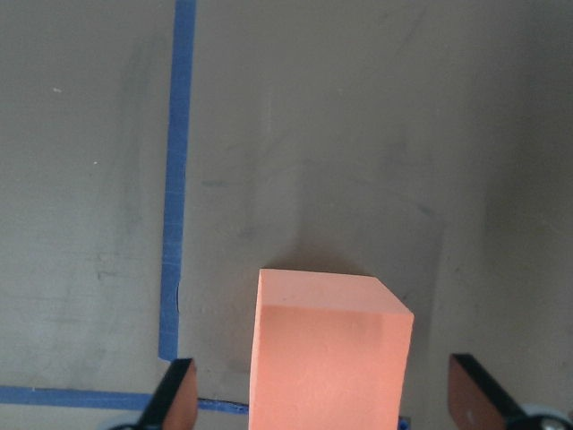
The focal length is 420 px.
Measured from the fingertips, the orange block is 1 centimeter away.
